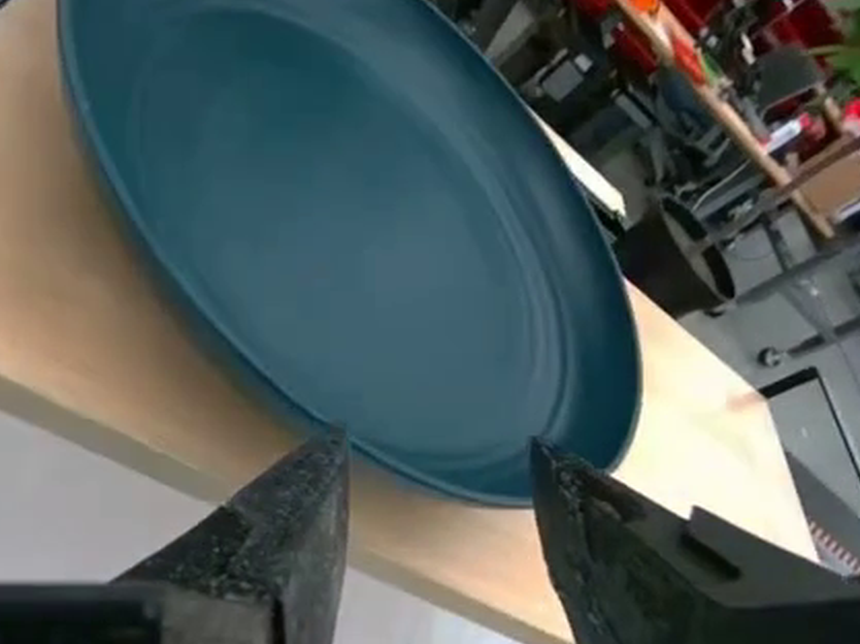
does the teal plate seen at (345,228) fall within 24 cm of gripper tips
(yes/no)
yes
